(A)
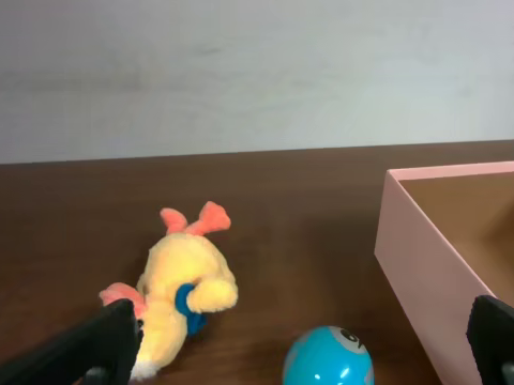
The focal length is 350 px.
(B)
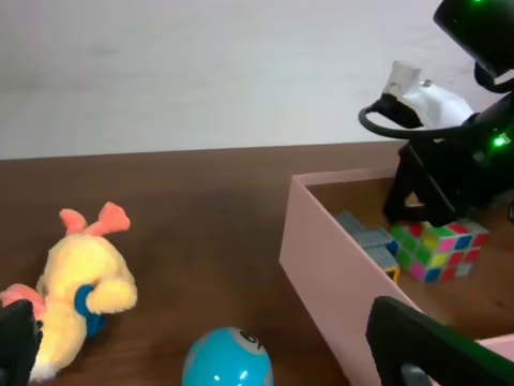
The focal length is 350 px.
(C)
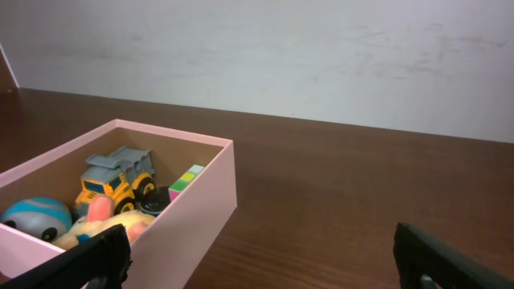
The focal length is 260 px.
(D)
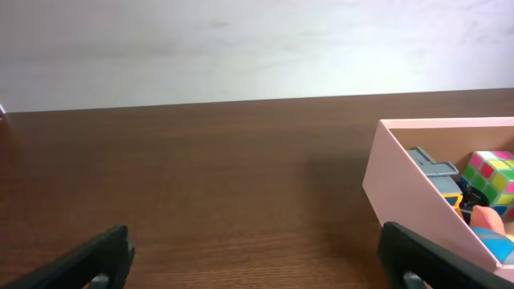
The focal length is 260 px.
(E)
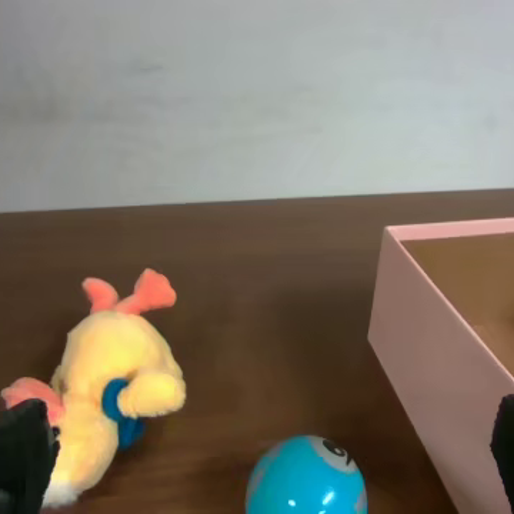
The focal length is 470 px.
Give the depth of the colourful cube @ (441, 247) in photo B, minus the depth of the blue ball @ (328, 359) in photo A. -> 11.1 cm
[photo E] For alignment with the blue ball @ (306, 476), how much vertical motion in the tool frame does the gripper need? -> 10.7 cm down
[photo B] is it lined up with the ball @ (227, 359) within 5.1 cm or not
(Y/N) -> N
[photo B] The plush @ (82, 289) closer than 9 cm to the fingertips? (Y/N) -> N
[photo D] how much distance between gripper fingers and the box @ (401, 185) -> 21.6 cm
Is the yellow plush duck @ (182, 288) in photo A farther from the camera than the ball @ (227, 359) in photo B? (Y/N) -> Y
